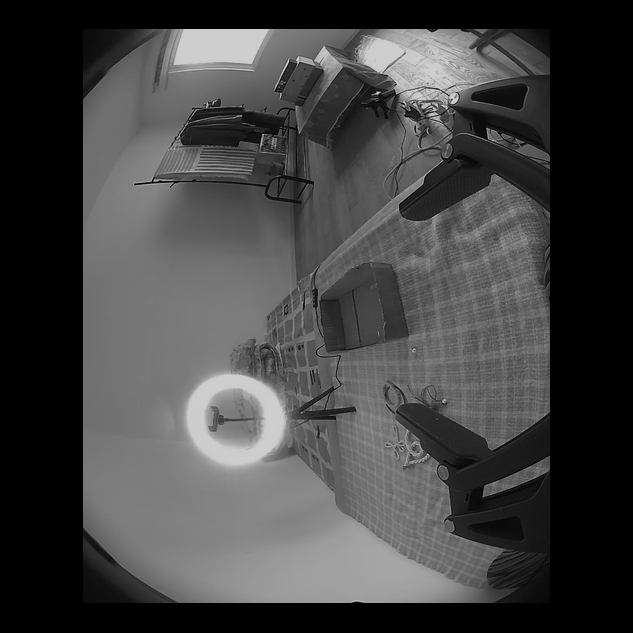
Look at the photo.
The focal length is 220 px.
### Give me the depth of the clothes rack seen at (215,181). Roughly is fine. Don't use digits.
One thousand four hundred seventy-two millimetres

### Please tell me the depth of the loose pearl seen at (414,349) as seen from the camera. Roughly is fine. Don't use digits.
Four hundred eight millimetres

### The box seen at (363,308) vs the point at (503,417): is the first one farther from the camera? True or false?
True

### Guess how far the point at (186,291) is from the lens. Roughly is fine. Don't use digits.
One thousand five hundred fifty millimetres

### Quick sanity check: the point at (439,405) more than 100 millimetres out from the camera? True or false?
True

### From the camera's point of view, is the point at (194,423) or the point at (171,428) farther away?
The point at (171,428)

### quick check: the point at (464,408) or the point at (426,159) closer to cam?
The point at (464,408)

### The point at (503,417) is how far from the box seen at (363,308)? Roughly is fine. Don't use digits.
Four hundred seven millimetres

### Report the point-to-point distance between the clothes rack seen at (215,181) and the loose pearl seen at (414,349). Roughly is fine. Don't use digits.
Two thousand ten millimetres

